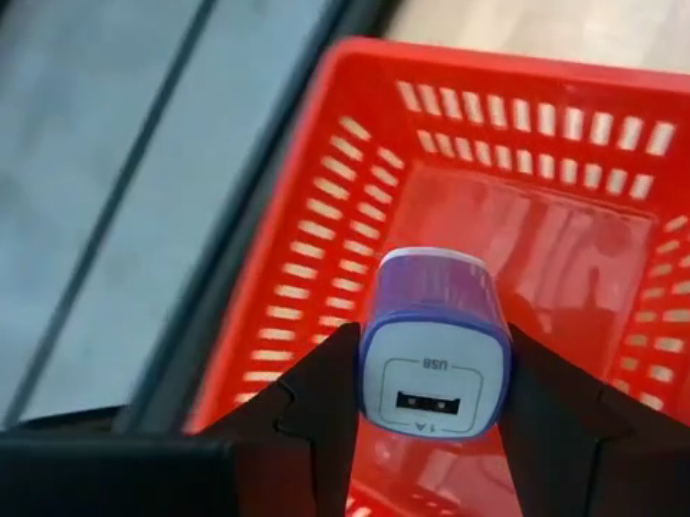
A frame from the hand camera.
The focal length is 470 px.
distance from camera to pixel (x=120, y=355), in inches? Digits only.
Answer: 53.7
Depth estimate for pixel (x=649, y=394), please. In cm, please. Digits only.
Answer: 11.0
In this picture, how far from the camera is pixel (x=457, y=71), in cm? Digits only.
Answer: 12.2
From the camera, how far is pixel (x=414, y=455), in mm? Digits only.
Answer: 163
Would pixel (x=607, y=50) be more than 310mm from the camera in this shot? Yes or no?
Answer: No.
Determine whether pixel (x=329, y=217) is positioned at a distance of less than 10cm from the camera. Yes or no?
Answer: No.
